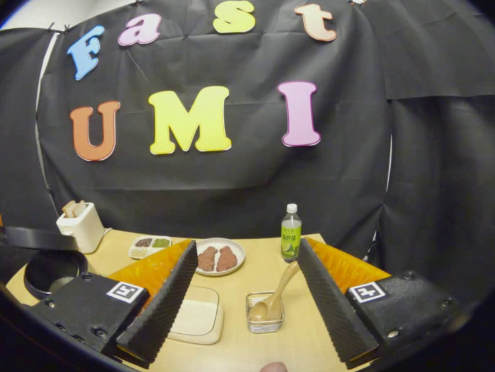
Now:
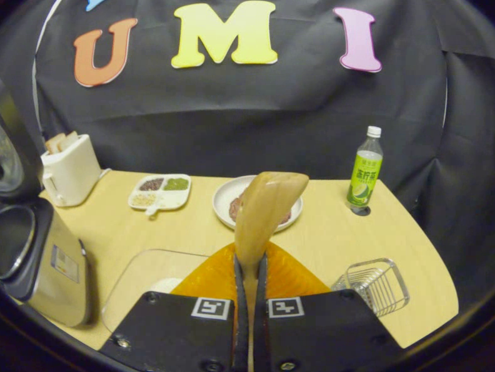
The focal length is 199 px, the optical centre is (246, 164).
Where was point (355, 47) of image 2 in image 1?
[295, 124]
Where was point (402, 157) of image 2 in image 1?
[348, 209]
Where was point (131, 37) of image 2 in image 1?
[117, 121]
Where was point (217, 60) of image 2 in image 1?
[184, 148]
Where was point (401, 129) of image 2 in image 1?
[343, 188]
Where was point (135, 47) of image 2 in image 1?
[121, 130]
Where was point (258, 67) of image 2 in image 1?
[217, 153]
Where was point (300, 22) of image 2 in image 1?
[249, 106]
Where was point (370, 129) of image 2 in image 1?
[289, 207]
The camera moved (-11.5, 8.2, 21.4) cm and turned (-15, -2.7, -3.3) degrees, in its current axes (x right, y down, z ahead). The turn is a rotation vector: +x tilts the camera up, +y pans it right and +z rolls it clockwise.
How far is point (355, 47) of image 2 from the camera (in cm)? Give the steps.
Match in image 1: (295, 124)
Lens distortion: too large to triangulate
Estimated depth ≈ 49.5 cm
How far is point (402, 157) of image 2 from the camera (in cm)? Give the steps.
Match in image 1: (348, 209)
Lens distortion: too large to triangulate
Estimated depth ≈ 63.2 cm
